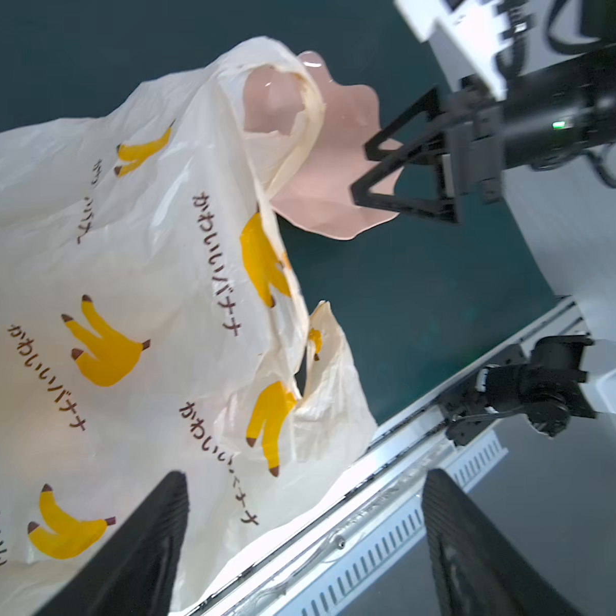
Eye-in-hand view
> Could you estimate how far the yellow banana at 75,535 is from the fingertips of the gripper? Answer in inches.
About 8.5 inches.
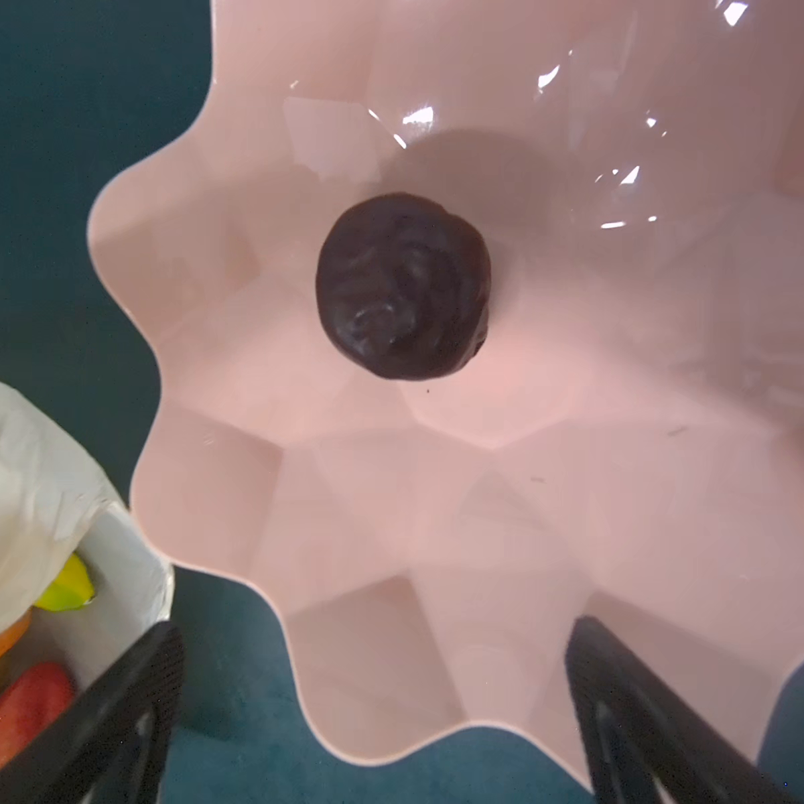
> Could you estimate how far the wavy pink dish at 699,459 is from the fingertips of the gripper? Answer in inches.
About 4.7 inches.
